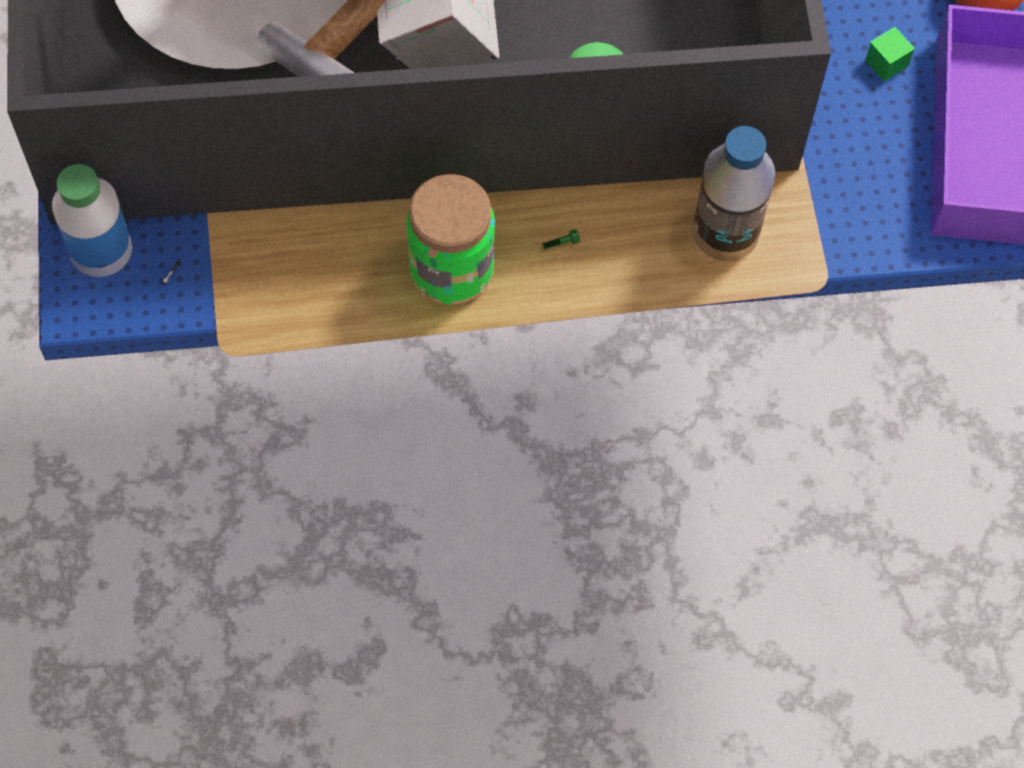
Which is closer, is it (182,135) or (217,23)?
(182,135)

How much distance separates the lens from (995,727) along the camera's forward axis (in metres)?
2.44

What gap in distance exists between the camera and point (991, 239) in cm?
166.5

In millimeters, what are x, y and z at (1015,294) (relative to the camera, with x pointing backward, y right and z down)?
(-2670, 642, -114)

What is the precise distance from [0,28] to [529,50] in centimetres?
130.6

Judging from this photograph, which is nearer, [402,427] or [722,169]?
[722,169]

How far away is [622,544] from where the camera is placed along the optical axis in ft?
8.28

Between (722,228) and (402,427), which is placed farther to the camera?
(402,427)

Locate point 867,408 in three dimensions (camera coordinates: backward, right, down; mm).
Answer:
(-2601, 442, 30)

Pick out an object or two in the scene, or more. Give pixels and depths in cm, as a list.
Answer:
- bolt (563,240): 165.1 cm
- bottle (91,222): 157.1 cm

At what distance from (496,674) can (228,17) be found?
0.99 m

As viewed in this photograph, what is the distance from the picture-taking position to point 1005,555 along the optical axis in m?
2.52

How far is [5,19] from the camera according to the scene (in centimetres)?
281.8

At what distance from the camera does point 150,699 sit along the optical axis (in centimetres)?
243.6

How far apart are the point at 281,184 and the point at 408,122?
0.13 metres

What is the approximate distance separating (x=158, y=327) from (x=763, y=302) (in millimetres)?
1195

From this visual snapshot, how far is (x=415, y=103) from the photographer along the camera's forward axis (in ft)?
5.07

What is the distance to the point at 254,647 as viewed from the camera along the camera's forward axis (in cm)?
246.4
